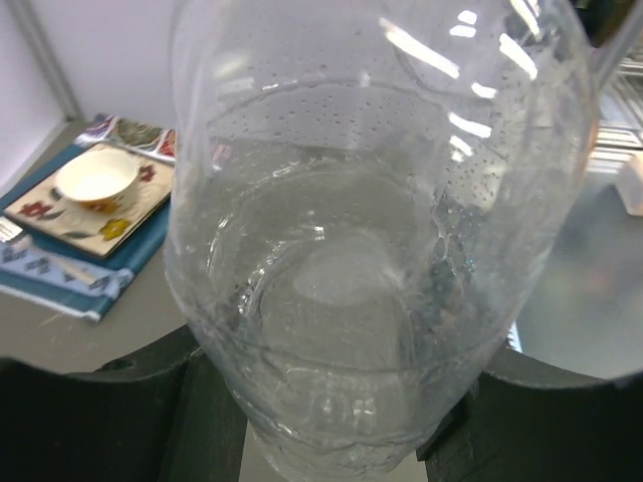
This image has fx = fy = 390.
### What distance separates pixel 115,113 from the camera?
32.5 in

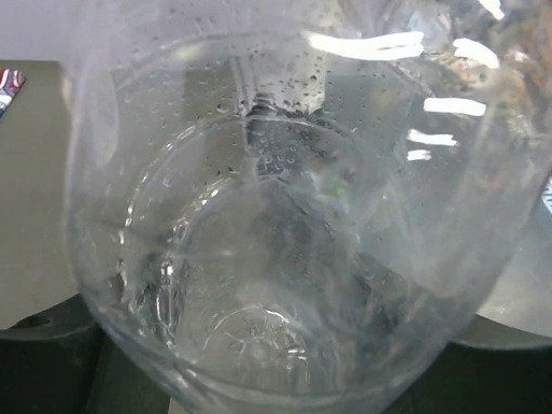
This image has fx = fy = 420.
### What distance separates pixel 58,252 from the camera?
19.8 in

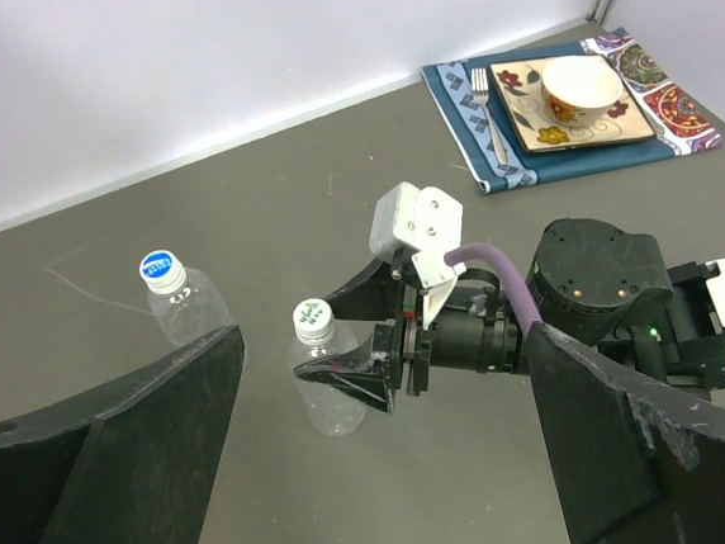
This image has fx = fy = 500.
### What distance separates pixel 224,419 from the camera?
5.4 in

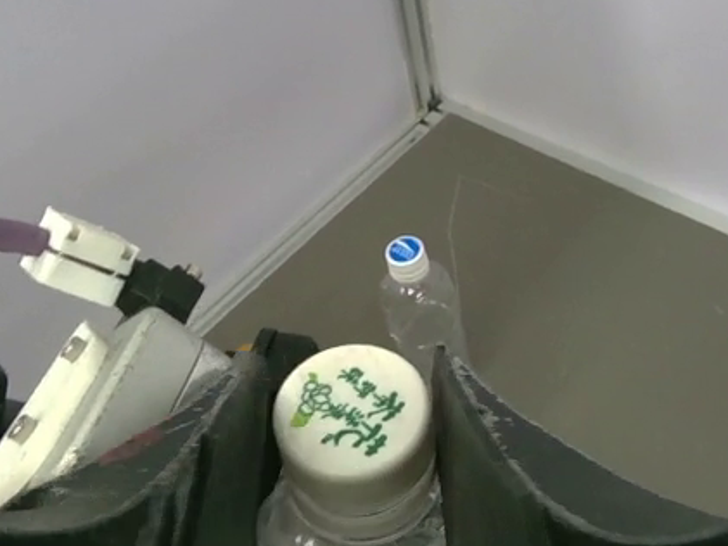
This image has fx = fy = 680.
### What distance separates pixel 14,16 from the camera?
22.0 in

